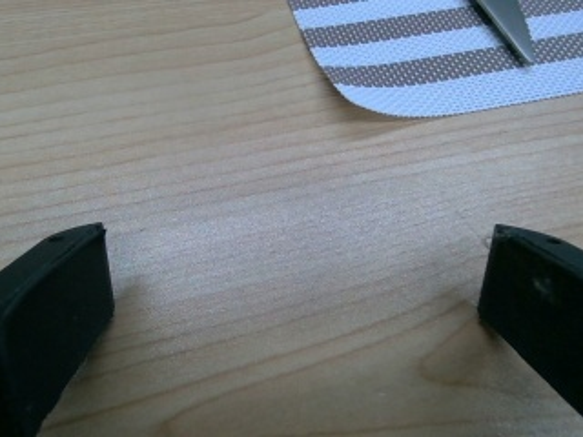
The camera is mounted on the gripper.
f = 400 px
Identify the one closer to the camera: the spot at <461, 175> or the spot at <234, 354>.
The spot at <234, 354> is nearer.

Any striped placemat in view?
Yes.

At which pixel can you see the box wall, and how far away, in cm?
I'd need a view that shows the box wall, and this one doesn't.

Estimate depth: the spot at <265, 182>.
Looks like 11.5 cm.

